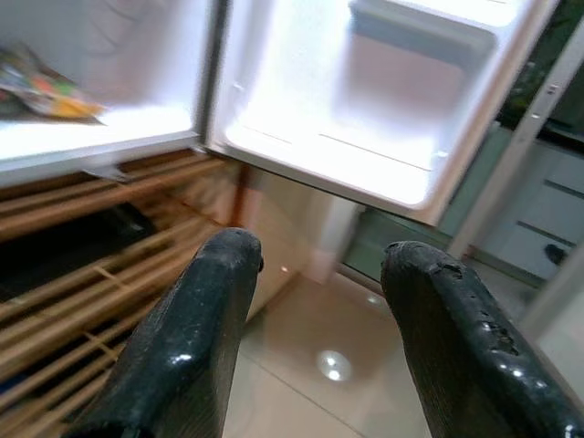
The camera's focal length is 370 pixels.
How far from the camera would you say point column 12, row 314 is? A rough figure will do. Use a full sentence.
Looking through the camera, point column 12, row 314 is about 0.46 m away.
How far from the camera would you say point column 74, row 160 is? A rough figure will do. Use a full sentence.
Looking through the camera, point column 74, row 160 is about 0.46 m away.
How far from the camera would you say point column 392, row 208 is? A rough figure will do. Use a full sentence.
Looking through the camera, point column 392, row 208 is about 0.53 m away.
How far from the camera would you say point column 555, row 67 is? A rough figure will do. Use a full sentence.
Looking through the camera, point column 555, row 67 is about 0.96 m away.
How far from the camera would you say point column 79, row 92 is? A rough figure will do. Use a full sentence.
Looking through the camera, point column 79, row 92 is about 0.52 m away.
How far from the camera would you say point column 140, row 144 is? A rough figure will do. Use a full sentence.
Looking through the camera, point column 140, row 144 is about 0.54 m away.
